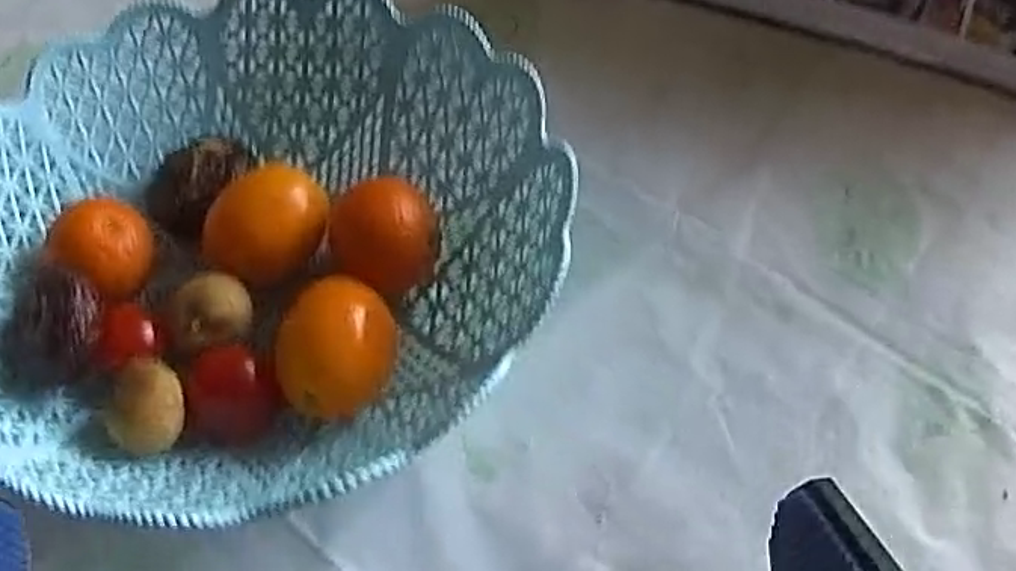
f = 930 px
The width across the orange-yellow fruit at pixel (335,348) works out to 0.035 m.
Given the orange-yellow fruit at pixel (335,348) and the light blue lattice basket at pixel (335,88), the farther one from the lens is the light blue lattice basket.
